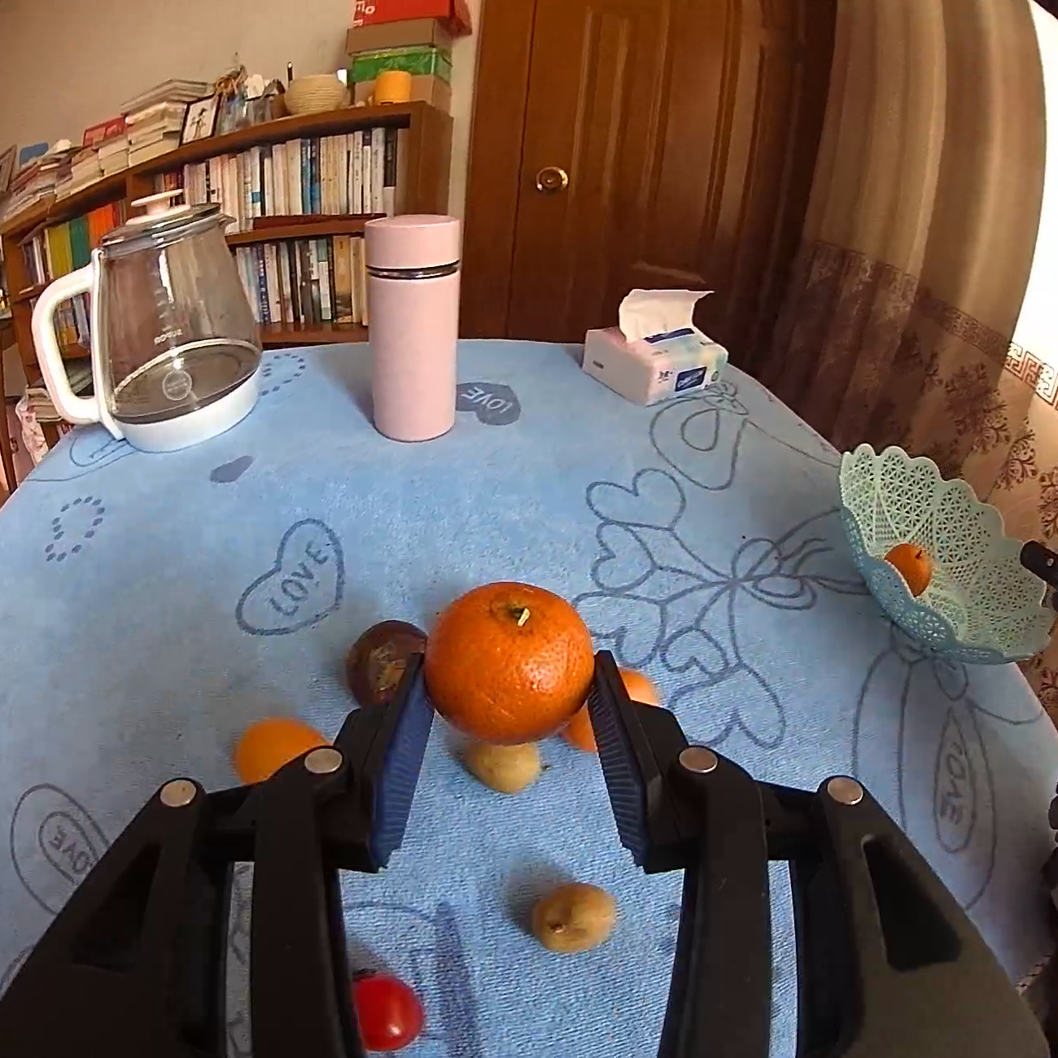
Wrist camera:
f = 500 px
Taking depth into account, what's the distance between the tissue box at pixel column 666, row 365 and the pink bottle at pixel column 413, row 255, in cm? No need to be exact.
about 25cm
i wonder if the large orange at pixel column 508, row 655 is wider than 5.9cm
no
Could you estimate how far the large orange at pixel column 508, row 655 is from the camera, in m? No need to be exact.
about 0.10m
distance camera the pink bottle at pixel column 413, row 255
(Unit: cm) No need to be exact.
about 27cm
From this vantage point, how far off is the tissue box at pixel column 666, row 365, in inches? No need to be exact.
about 17in
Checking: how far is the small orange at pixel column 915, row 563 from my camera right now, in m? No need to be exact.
about 0.25m
